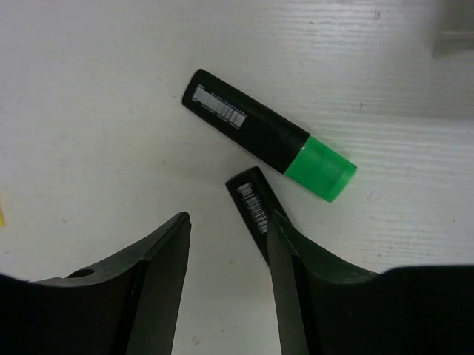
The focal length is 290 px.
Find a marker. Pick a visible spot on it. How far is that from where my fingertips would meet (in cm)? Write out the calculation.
Where the fingertips would meet: pixel (228, 217), depth ~ 14.9 cm
Marker: pixel (267, 134), depth ~ 16.0 cm
Forward = object depth - fingertip depth = 16.0 - 14.9 = 1.1 cm
Right of the fingertips ~ 2.1 cm
Down from the fingertips ~ -4.4 cm
Straight-line distance = sqrt(forward**2 + right**2 + down**2) = sqrt(1.1**2 + 2.1**2 + (-4.4)**2) = 5.0 cm
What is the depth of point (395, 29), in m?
0.15
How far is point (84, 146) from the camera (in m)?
0.20
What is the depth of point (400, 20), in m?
0.14
